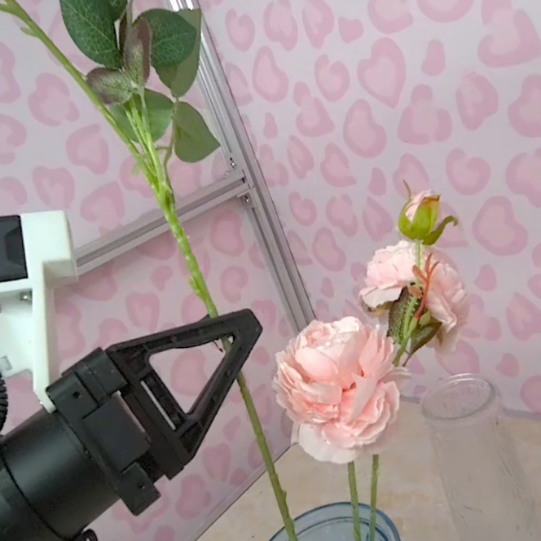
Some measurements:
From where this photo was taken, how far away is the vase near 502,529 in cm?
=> 46.9
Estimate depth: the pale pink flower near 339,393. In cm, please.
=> 28.0
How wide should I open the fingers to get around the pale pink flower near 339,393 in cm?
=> 6.1
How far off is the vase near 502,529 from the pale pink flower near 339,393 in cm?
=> 27.6
